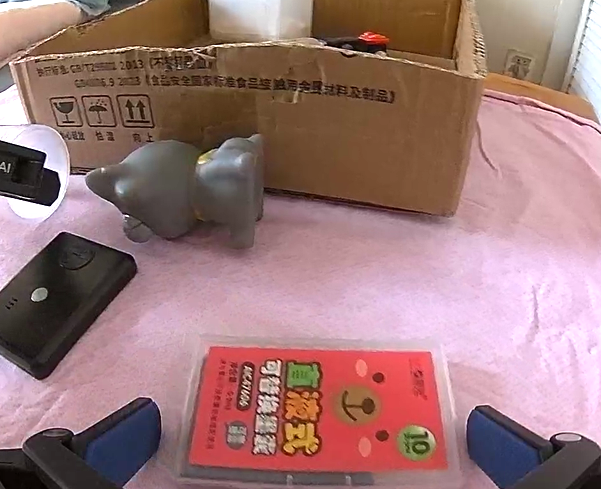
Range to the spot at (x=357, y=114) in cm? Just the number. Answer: 19.9
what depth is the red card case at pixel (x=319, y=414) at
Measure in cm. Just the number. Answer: 13.8
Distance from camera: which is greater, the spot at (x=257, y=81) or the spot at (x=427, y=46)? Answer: spot at (x=427, y=46)
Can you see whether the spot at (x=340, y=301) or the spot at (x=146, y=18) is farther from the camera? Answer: spot at (x=146, y=18)
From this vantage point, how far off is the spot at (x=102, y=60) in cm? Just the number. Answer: 20.9
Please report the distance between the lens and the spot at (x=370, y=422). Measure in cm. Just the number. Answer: 13.6
